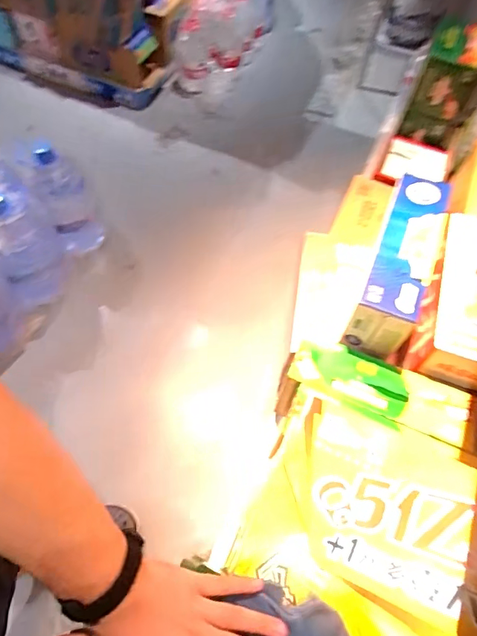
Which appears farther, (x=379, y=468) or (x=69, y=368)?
(x=69, y=368)

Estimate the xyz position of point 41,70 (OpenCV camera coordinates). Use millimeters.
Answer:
(-1052, -1324, 2302)

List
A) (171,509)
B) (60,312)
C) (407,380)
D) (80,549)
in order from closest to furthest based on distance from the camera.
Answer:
1. (80,549)
2. (407,380)
3. (171,509)
4. (60,312)

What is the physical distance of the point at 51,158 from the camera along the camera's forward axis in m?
1.48

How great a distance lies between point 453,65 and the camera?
1535mm

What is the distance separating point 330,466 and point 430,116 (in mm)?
1610

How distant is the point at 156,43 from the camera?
7.140 ft

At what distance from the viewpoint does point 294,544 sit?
557 mm

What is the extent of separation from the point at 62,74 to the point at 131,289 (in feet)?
4.22

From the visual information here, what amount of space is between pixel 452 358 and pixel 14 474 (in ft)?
2.87

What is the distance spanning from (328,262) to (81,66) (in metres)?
1.71

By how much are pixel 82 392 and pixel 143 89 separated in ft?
5.07

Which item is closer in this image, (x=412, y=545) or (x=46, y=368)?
(x=412, y=545)

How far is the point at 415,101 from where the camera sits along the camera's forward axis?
5.595 ft

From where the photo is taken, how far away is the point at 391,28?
7.798 ft

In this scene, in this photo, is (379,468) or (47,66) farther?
(47,66)

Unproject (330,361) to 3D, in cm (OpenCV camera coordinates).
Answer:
(21.0, 9.8, 98.0)

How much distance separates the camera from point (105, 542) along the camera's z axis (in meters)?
0.37

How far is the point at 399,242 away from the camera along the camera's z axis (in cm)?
96.4

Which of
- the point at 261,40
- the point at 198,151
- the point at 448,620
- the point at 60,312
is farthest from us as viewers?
the point at 261,40

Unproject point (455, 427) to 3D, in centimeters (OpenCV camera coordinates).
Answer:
(47.2, 23.8, 93.4)

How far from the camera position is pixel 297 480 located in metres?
0.61

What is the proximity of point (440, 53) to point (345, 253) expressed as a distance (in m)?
0.90
